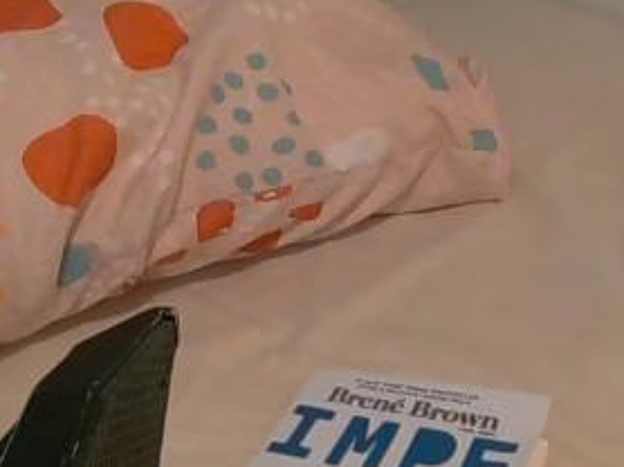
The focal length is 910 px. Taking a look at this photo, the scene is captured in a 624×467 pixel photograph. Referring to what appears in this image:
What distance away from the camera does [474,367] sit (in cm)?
54.8

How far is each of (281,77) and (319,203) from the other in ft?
0.28

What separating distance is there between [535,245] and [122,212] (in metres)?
0.29

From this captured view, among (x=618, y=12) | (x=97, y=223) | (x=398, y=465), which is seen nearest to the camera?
(x=398, y=465)

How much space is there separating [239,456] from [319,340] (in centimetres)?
10.6

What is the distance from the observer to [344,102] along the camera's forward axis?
62.2 centimetres

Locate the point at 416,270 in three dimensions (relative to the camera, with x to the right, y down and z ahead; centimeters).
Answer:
(7.2, 2.5, 62.5)

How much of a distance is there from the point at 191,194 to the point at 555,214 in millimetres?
285

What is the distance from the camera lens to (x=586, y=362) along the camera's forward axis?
0.55 meters

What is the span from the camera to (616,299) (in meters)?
0.60

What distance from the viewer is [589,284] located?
0.61 metres

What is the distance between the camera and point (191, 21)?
61.1 centimetres

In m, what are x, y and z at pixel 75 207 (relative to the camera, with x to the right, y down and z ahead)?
(-0.130, -0.014, 0.515)

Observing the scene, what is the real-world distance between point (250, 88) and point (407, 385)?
218mm

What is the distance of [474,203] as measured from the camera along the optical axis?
0.69 m

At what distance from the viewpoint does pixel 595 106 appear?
80.4 cm

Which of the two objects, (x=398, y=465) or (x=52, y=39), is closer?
(x=398, y=465)

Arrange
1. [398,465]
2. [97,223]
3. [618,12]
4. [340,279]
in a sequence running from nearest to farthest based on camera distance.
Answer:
[398,465], [97,223], [340,279], [618,12]

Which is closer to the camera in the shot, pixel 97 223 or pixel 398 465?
pixel 398 465

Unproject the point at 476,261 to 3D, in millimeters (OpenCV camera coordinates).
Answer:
(116, 19, 635)

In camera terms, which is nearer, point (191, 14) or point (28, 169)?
point (28, 169)

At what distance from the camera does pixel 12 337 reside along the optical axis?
0.53m

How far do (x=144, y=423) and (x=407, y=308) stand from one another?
0.50 metres
